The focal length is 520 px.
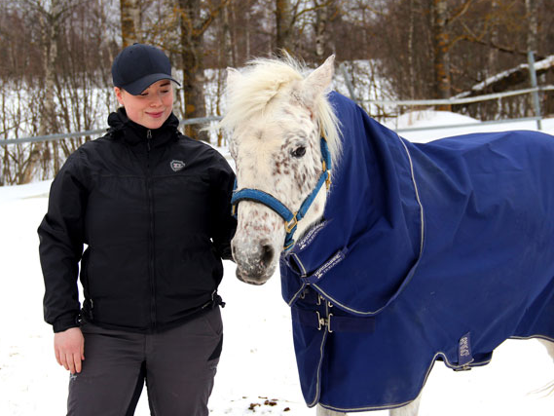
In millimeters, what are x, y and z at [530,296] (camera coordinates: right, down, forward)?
(991, 348, 2086)

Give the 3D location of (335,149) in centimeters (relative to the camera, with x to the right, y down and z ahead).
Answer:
(19, -19, 166)

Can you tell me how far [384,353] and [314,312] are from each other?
10.1 inches

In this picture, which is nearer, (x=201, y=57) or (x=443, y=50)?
(x=201, y=57)

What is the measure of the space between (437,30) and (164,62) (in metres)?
10.4

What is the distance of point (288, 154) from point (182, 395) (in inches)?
33.4

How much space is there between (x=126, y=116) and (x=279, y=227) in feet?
2.19

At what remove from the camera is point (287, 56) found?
6.09 feet

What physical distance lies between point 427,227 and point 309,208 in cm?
45

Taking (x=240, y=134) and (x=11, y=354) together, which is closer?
(x=240, y=134)

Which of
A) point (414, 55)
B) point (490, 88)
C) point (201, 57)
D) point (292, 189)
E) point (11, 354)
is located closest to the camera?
point (292, 189)

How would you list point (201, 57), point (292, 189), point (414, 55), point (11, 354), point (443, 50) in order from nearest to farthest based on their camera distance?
point (292, 189) < point (11, 354) < point (201, 57) < point (443, 50) < point (414, 55)

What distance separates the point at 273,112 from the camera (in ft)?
5.16

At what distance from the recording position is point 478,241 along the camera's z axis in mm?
1889

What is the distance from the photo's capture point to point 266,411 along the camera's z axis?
2892mm

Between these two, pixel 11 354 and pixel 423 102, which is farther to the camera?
pixel 423 102

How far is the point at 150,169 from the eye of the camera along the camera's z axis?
166 cm

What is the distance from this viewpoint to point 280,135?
153 cm

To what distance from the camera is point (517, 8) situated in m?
18.4

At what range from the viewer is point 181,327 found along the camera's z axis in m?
1.68

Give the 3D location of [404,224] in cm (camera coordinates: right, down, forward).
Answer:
(40, 5, 166)

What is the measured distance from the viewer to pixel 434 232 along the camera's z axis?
177 centimetres

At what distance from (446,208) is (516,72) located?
12229 mm
